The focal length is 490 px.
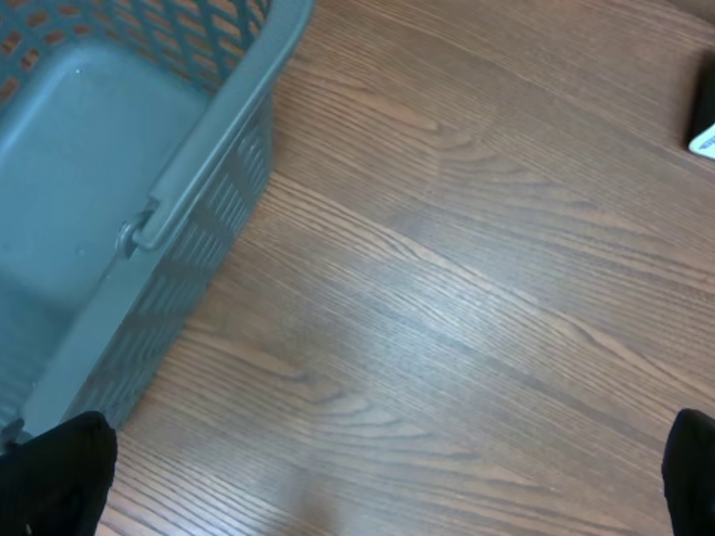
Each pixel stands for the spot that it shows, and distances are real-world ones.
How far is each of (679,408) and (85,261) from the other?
1.977 feet

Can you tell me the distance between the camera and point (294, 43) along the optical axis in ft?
0.736

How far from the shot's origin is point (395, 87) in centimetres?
49.8

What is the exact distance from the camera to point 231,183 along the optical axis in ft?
1.078

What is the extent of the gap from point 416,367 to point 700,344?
0.299 meters

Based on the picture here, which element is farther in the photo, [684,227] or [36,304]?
[684,227]

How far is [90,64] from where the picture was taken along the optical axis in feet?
1.584

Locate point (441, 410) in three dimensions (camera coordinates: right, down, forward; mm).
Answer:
(82, 138, 465)

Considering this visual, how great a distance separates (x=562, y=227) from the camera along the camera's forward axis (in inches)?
19.32

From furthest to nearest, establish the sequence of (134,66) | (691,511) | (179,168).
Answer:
(134,66) > (179,168) > (691,511)

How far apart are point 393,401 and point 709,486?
396mm

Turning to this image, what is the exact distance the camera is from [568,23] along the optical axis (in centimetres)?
51.6

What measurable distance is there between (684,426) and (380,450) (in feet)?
1.312

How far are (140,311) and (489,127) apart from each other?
0.379 metres

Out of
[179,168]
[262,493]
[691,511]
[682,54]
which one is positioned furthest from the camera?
[682,54]

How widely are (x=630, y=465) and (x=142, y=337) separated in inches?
18.28

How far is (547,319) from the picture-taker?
0.480 meters

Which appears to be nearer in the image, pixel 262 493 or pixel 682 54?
pixel 262 493

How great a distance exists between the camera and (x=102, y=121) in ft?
1.567

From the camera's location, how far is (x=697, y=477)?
8.3cm

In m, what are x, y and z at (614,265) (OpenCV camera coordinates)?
(0.266, -0.002, 0.489)

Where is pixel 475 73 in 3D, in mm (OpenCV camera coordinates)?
(125, -204, 504)

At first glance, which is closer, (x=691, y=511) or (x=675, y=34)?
(x=691, y=511)
